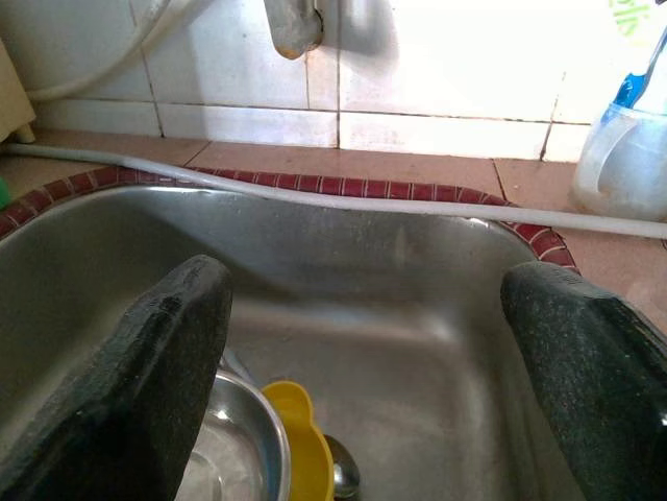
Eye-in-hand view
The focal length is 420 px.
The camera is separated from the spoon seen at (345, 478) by 29.4 cm.
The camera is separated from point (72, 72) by 42.7 cm.
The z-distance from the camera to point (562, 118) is 38.0 cm.
